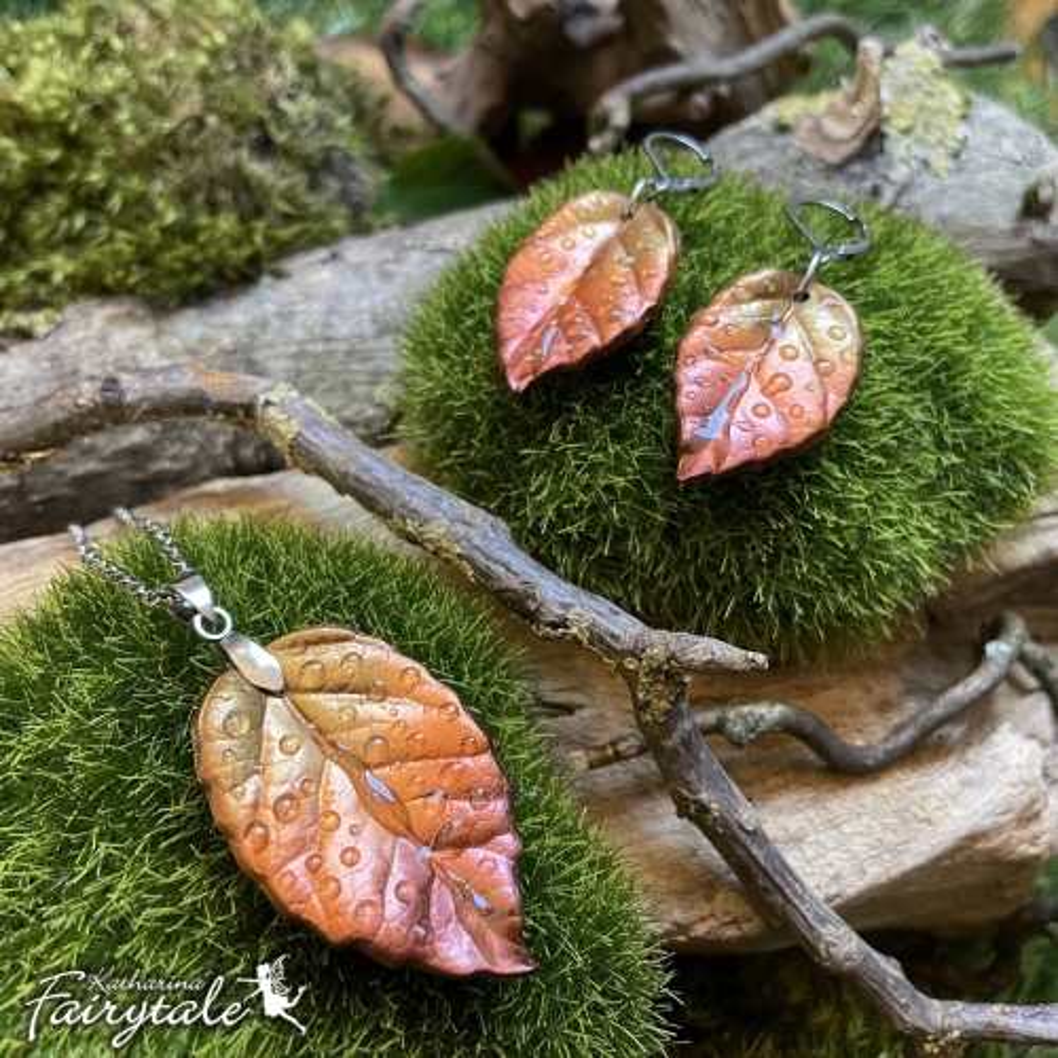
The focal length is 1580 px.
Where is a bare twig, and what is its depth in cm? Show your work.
Pixel: (826, 737)
Edges: (576, 767), (1054, 669)
Size in the image = sqrt((1054 - 576)^2 + (767 - 669)^2) = 488 px
True size: about 6.3 cm
Depth = focal length * true size / size in the image = 1580 * 6.3 / 488 = 20.4 cm
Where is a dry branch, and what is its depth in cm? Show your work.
Pixel: (745, 64)
Edges: (593, 106), (1016, 47)
Size in the image = sqrt((1016 - 593)^2 + (106 - 47)^2) = 427 px
True size: about 7.4 cm
Depth = focal length * true size / size in the image = 1580 * 7.4 / 427 = 27.4 cm
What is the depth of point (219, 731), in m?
0.161
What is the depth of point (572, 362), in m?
0.191
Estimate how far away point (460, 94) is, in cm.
29.9
